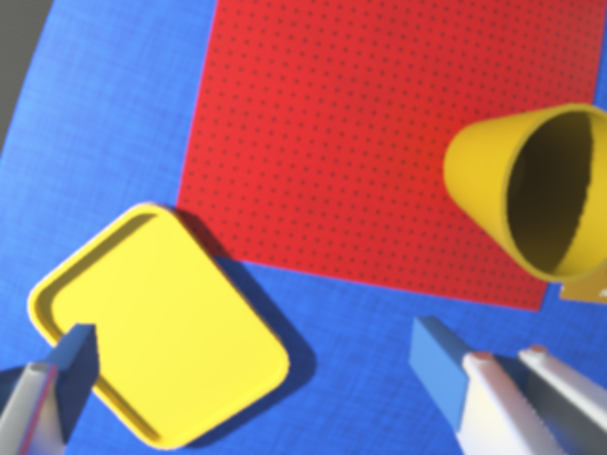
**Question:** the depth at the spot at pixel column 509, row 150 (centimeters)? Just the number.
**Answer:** 23

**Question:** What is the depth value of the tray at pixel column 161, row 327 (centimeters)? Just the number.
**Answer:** 33

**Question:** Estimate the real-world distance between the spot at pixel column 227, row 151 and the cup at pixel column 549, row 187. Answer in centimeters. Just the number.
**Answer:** 20

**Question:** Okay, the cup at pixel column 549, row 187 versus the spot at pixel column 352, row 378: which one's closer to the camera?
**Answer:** cup at pixel column 549, row 187

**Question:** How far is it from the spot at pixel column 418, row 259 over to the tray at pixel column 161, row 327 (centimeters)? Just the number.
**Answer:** 17

